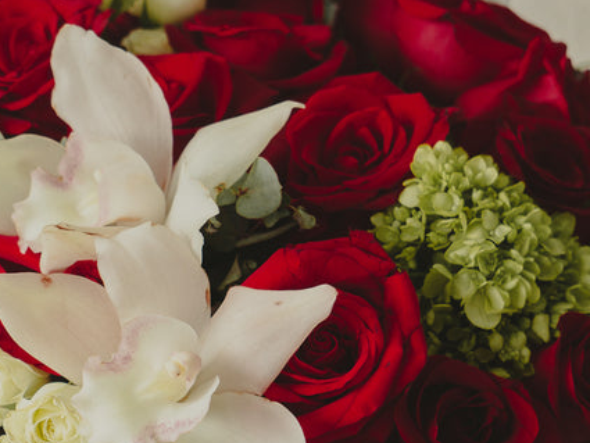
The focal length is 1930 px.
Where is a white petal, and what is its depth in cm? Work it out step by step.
Location: (111, 97)
Edge pixels: (56, 38), (171, 163)
Size in the image = √((171 - 56)² + (163 - 38)²) = 170 px
Physical size ≈ 5.1 cm
Depth = focal length · physical size / size in the image = 1930 · 5.1 / 170 = 57.9 cm
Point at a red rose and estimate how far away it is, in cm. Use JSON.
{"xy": [446, 39], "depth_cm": 65.5}
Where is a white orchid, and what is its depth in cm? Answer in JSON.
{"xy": [168, 388], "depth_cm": 54.3}
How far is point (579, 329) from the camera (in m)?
0.597
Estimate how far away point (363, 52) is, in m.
0.697
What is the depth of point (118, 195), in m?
0.570
